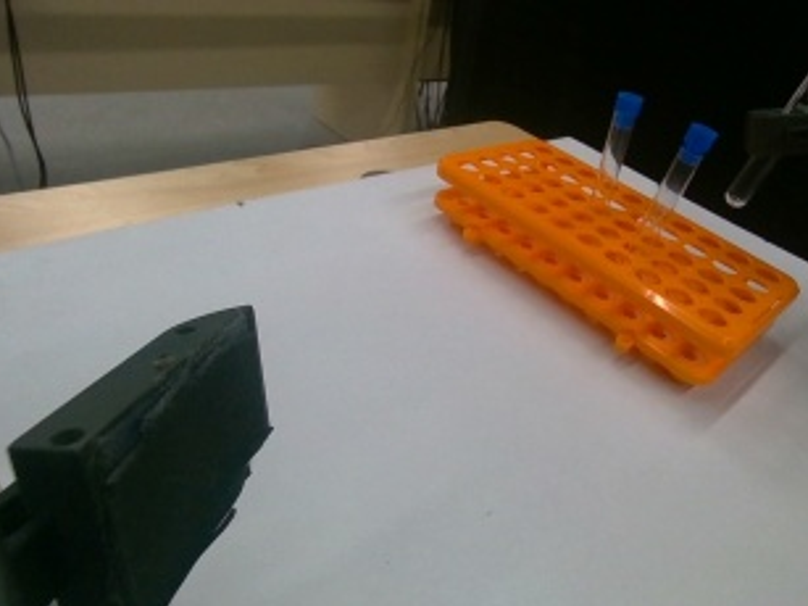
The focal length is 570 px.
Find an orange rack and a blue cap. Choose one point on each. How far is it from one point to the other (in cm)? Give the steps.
Orange rack: at (659, 283), depth ≈ 34.3 cm
Blue cap: at (698, 138), depth ≈ 32.4 cm
Difference in the image plane ≈ 8.3 cm
Depth difference = 34.3 - 32.4 = 1.9 cm
Distance = sqrt(difference in the image plane^2 + depth difference^2) = sqrt(8.3^2 + 1.9^2) = 8.5 cm
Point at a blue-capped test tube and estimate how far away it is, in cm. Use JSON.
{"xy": [630, 101], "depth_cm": 36.1}
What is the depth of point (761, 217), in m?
1.089
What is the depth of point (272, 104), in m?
2.260
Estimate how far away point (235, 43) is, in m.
1.440
